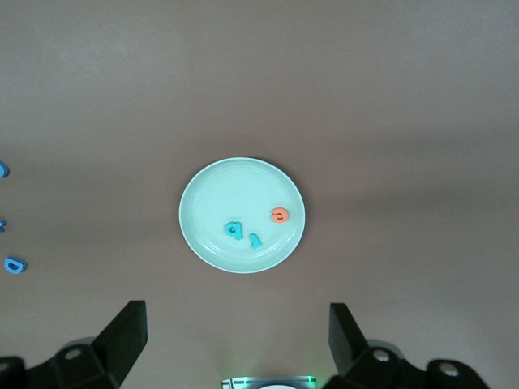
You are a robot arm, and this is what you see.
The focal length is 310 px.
What is the lateral distance, with direction, from the gripper tips to the green plate at pixel x=213, y=191? I need it in centimeters. -> 6.2 centimeters to the left.
As the gripper's camera sees it, which way, up or down, to aim at the green plate at pixel x=213, y=191? -> Up.
